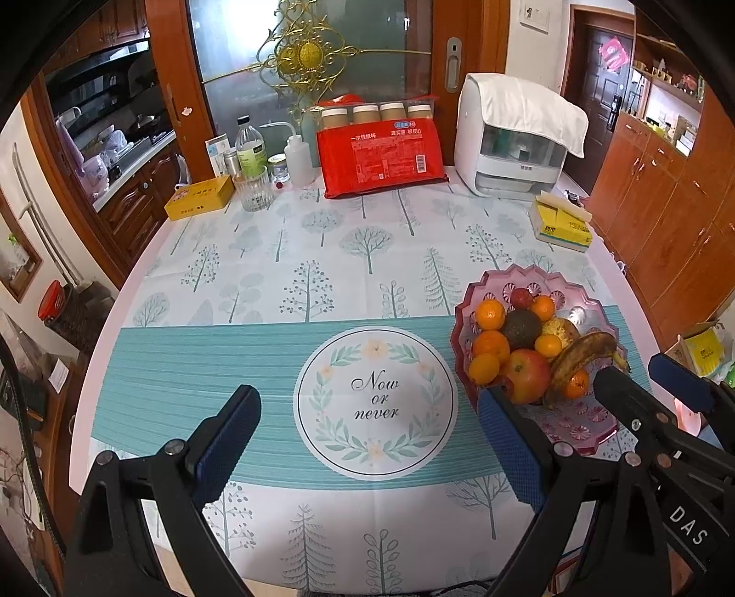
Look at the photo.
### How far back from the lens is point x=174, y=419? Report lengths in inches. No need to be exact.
12in.

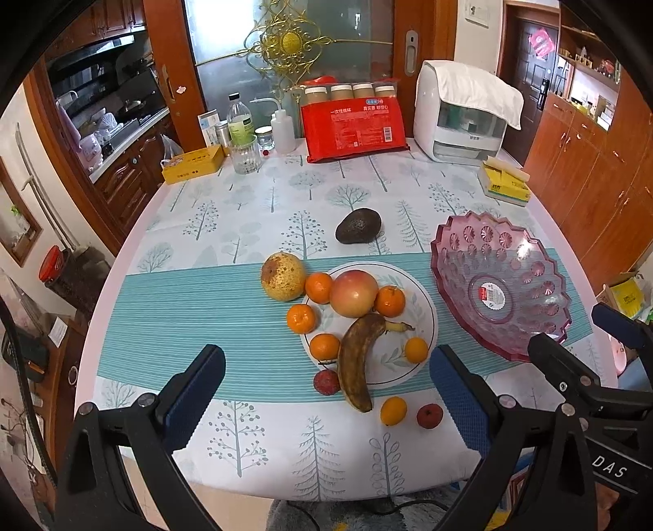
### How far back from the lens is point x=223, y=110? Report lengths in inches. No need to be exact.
25in.

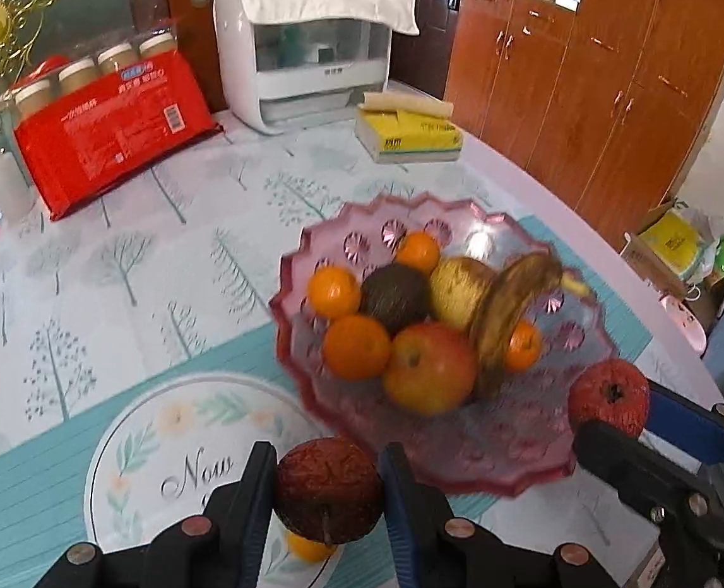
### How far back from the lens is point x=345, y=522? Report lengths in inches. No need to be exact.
4in.

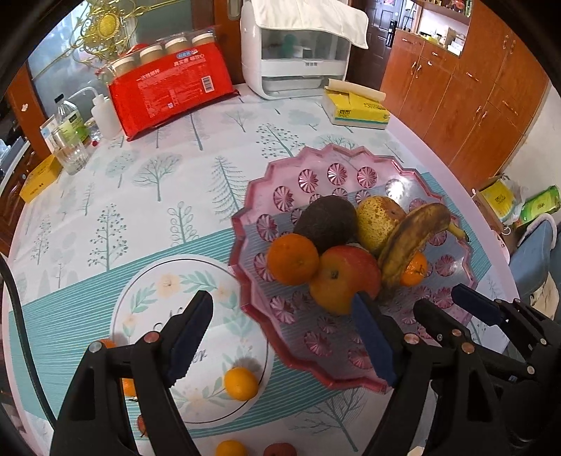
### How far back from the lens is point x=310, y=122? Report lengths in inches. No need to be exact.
16in.

